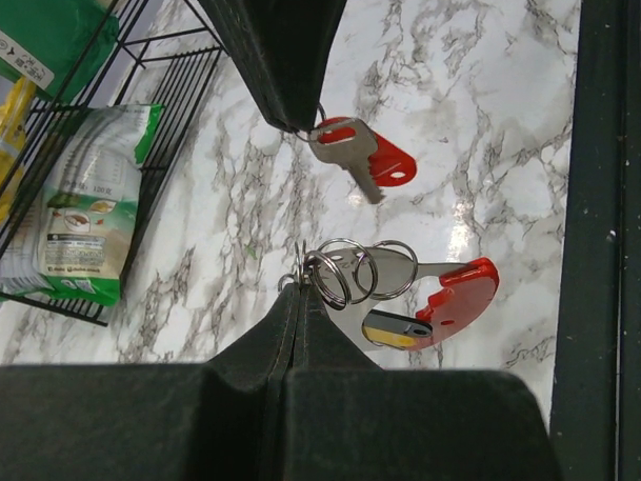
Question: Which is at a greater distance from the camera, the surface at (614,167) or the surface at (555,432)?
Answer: The surface at (614,167).

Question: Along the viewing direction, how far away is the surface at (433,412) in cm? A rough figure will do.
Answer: 3 centimeters.

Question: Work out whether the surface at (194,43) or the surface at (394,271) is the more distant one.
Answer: The surface at (194,43).

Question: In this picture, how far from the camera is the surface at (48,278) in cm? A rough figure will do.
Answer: 45 centimeters.

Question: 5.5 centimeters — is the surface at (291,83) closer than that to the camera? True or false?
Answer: False.

